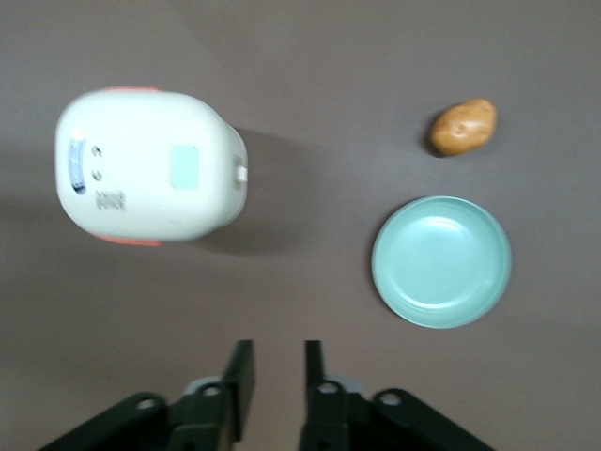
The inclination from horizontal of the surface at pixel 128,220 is 22°.
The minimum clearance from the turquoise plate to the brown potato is 2.3 in.
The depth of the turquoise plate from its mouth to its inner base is 0.5 in.
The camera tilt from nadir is 5°.
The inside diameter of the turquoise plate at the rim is 7.4 in.
